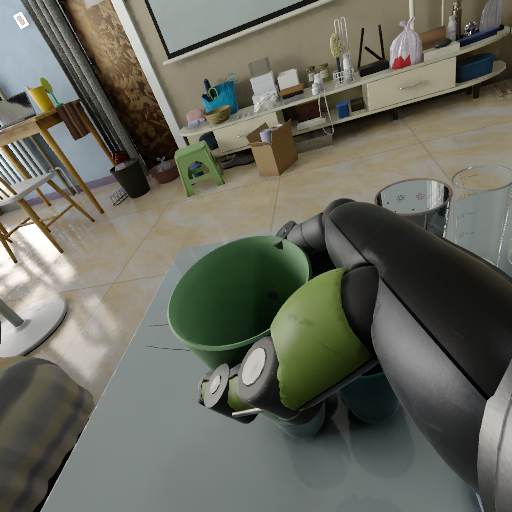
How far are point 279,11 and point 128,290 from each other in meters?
1.883

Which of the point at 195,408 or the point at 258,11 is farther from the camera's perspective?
the point at 258,11

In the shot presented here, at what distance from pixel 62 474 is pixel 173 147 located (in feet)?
8.563

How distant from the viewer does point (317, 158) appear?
2049 millimetres

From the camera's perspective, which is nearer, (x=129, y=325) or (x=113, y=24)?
(x=129, y=325)

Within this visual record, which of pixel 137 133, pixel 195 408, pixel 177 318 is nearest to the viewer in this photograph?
pixel 177 318

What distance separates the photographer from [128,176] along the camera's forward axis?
8.010ft

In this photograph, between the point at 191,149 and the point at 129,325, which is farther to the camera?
the point at 191,149

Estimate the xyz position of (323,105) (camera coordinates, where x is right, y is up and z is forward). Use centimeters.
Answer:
(47.9, 106.7, 229.1)

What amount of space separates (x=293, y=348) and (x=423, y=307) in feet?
0.125

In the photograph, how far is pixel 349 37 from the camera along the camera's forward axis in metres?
2.068

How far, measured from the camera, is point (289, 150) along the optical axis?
2053 mm

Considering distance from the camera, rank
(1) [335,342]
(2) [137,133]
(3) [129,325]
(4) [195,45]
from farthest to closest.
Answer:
(2) [137,133]
(4) [195,45]
(3) [129,325]
(1) [335,342]

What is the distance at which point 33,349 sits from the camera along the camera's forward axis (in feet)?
4.499

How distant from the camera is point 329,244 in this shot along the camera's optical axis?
0.390 ft

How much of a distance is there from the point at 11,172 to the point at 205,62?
226.5cm

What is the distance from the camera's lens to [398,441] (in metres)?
0.296

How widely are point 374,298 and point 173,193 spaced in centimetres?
242.8

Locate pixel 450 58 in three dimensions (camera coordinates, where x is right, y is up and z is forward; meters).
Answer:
(1.074, 1.091, 1.784)

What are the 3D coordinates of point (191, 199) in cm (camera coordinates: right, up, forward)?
(-43.4, 38.0, 217.2)

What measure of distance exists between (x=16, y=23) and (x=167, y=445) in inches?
130.71

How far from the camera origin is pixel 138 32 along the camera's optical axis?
220.6 cm

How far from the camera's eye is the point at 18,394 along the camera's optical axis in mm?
715
